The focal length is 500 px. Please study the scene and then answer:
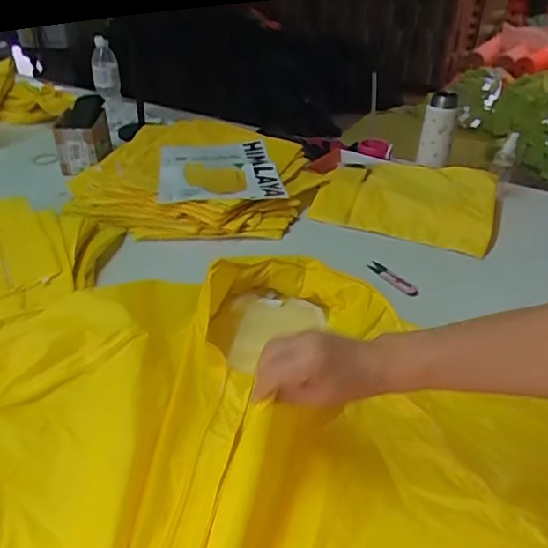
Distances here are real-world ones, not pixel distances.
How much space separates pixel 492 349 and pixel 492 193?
70.6 cm

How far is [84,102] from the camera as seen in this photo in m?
1.101

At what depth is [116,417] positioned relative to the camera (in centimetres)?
49.9

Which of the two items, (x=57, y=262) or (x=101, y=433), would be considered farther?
(x=57, y=262)

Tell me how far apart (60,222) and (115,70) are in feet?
1.950

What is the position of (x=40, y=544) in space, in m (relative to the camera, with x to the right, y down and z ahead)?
(-0.191, 0.221, 0.407)

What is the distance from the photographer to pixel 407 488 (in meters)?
0.457

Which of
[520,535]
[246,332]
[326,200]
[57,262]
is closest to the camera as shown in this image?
[520,535]

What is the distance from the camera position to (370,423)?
50.9 centimetres

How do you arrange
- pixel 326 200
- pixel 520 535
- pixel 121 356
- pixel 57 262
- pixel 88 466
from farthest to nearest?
pixel 326 200 > pixel 57 262 > pixel 121 356 > pixel 88 466 > pixel 520 535

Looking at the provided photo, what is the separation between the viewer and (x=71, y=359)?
54.3 centimetres

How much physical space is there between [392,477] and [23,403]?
0.371 meters

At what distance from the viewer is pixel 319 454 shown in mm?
467

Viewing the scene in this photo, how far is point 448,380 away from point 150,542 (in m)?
0.285

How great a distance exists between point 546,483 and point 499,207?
686 millimetres

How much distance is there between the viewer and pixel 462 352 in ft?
1.332

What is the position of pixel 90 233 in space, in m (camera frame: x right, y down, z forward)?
(-0.299, -0.067, 0.809)

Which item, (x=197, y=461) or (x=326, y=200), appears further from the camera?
(x=326, y=200)

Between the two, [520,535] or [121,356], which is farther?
[121,356]

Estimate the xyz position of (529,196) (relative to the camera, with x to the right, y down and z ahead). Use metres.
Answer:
(0.553, -0.167, 1.075)

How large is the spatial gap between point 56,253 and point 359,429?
0.519m

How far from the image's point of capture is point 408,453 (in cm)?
48.8

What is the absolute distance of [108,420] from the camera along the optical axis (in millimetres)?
495
